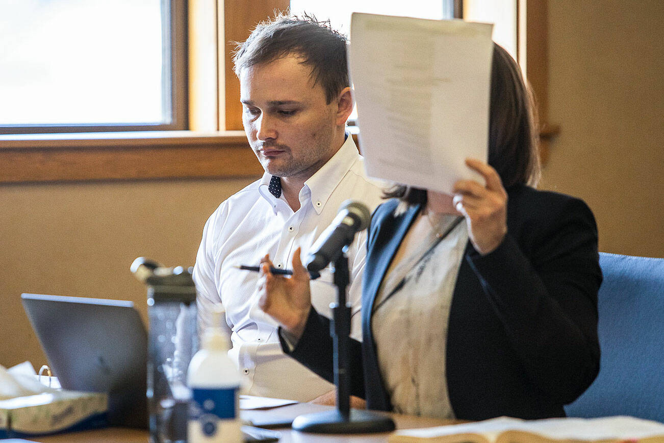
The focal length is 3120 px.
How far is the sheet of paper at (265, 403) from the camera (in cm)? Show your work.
Edges: (239, 402), (298, 402)
Actual size across the view ~ 10.3 cm
Size in the image = 298 - 239 = 59 px
Distance from the camera = focal length * actual size / size in the image = 3120 * 10.3 / 59 = 544.7 cm
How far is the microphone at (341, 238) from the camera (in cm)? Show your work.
Edges: (364, 204), (309, 272)
Actual size across the view ~ 14.1 cm
Size in the image = sqrt((364 - 309)**2 + (272 - 204)**2) = 87 px
Distance from the camera = focal length * actual size / size in the image = 3120 * 14.1 / 87 = 505.7 cm
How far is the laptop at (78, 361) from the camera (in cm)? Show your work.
Edges: (112, 300), (112, 425)
Actual size across the view ~ 20.5 cm
Size in the image = 425 - 300 = 125 px
Distance from the camera = focal length * actual size / size in the image = 3120 * 20.5 / 125 = 511.7 cm
